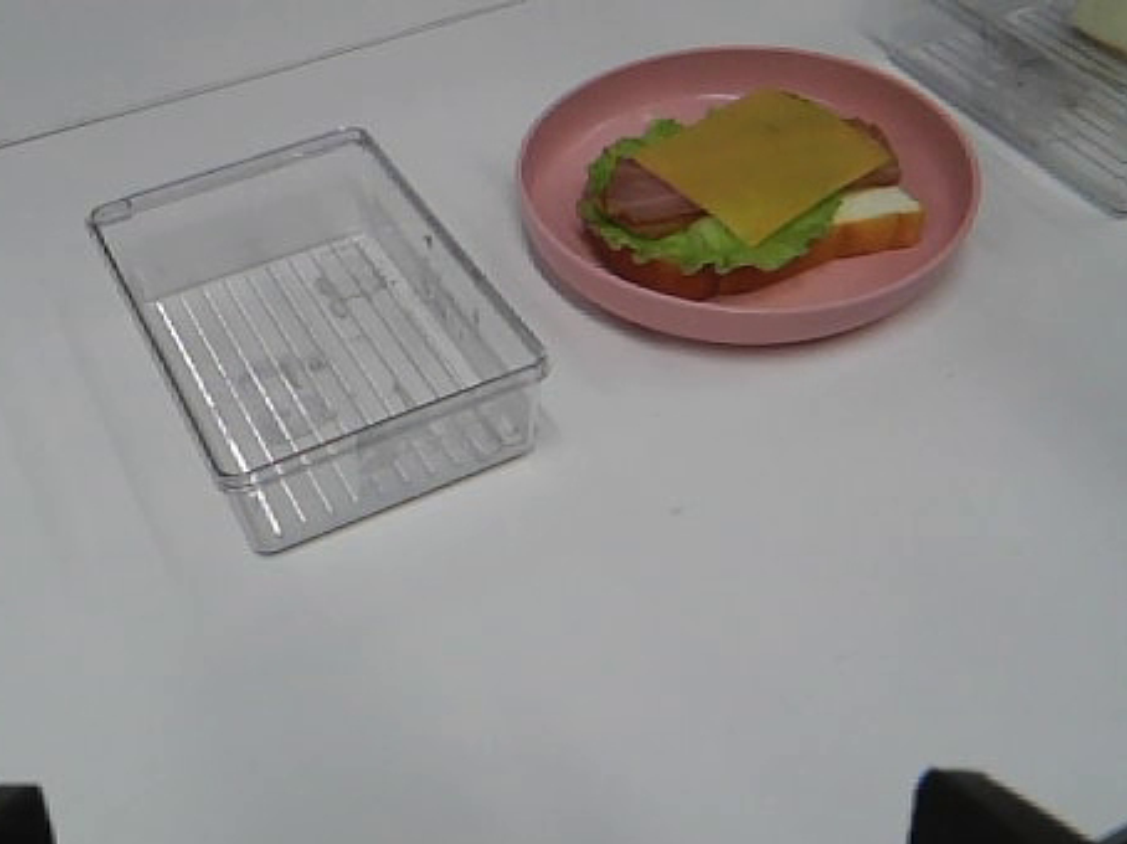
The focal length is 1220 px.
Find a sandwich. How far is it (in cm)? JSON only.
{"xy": [738, 199], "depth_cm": 53.9}
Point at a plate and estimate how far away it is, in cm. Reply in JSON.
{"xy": [832, 299], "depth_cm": 53.9}
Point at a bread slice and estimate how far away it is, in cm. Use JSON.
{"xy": [875, 217], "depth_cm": 54.6}
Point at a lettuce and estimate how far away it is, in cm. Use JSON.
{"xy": [706, 246], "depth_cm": 53.3}
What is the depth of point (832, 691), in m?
0.42
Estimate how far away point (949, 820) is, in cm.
11.0
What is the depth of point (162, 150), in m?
0.66
